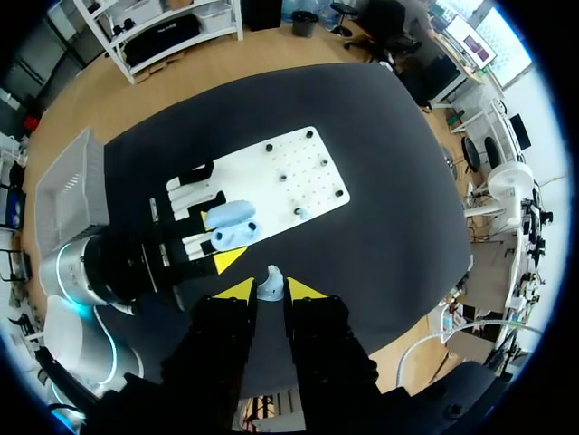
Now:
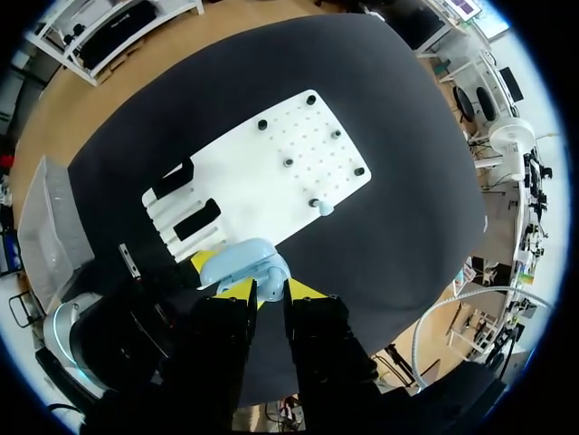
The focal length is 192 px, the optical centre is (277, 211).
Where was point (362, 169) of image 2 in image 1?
[341, 192]
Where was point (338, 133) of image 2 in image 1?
[326, 162]
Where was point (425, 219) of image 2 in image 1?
[400, 244]
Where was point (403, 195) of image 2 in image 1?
[379, 219]
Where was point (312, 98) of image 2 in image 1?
[310, 133]
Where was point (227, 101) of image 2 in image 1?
[247, 125]
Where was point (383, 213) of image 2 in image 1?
[357, 231]
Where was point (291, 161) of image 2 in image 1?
[286, 178]
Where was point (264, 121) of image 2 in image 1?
[271, 145]
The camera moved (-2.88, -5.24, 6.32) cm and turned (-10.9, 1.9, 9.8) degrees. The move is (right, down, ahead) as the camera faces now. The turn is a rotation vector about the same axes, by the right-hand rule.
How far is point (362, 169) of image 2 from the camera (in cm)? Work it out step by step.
Same point in image 1: (341, 192)
Lens distortion: too large to triangulate
Depth by eye ≈ 24.3 cm
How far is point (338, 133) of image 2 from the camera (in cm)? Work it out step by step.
Same point in image 1: (326, 162)
Lens distortion: too large to triangulate
Depth by eye ≈ 23.7 cm
